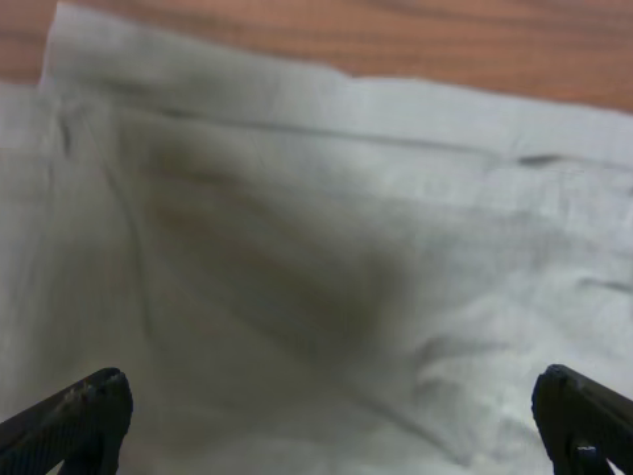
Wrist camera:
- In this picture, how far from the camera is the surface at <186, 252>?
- 0.16 m
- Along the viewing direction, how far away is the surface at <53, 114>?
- 0.17 m
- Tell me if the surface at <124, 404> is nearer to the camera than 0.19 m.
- Yep
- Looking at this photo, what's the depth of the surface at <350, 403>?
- 0.16 m
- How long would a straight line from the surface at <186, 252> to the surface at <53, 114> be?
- 0.08 m
